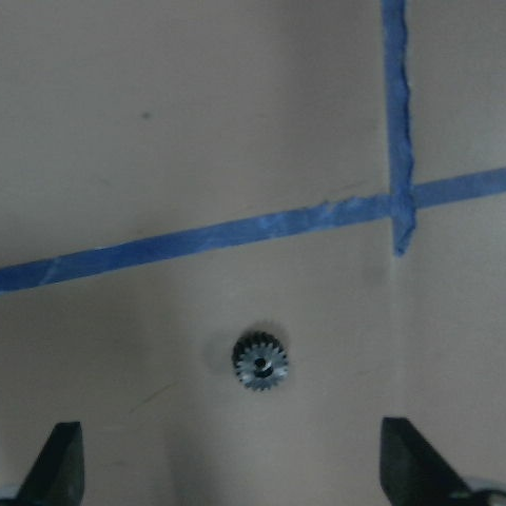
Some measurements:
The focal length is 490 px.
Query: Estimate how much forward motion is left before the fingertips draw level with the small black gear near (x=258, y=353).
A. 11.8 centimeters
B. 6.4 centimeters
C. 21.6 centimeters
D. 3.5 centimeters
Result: D.
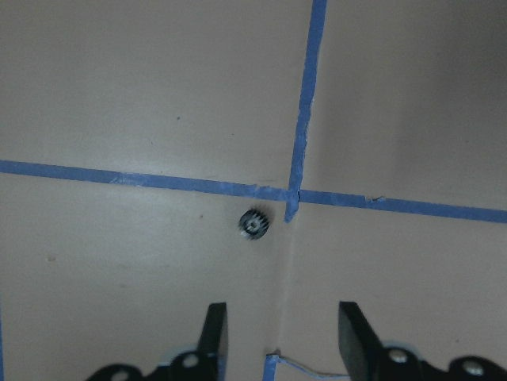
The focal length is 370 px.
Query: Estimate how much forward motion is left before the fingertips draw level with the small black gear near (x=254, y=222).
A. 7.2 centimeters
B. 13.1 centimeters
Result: B.
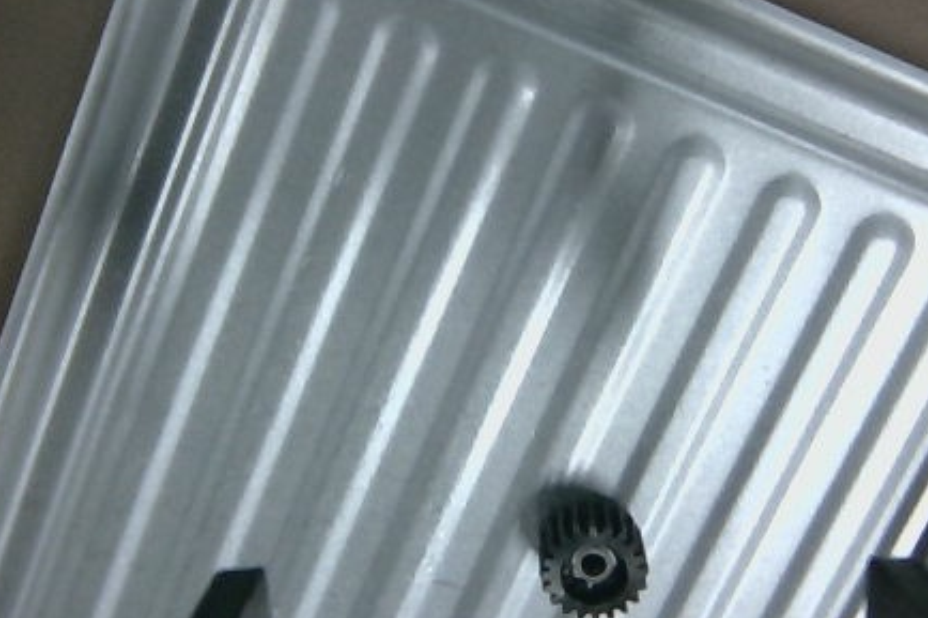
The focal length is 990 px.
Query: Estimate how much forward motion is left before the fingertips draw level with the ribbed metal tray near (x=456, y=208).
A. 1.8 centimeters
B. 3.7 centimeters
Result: B.
